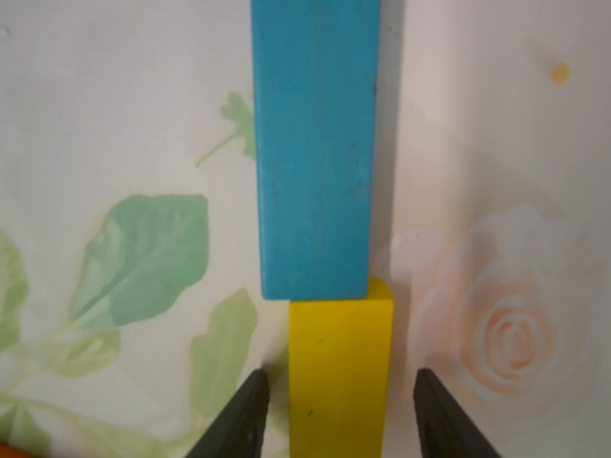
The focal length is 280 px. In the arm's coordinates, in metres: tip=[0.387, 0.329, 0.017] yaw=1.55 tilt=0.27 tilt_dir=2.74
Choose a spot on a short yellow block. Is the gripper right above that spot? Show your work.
Short yellow block: at (341, 369)
Spot straight below the gripper: (344, 373)
Error right in the image ≈ -0.002 m
Error up in the image ≈ 0.011 m
Image right, in the arm's axes = (cos(yaw), sin(yaw)) = (cos(1.55), sin(1.55)) = (0.021, 1.000)
Image up, in the arm's axes = (-sin(yaw), cos(yaw)) = (-1.000, 0.021)
Move = error right × image right + error up × image up = -0.002 × (0.021, 1.000) + 0.011 × (-1.000, 0.021) = (-0.011, -0.002) m
Target = tip + move = (0.387, 0.329) + (-0.011, -0.002) = (0.376, 0.327) m
Distance to move = √((-0.011)² + (-0.002)²) = 0.011 m
Lined up (within 0.02 m)? 0.011 < 0.02, so yes
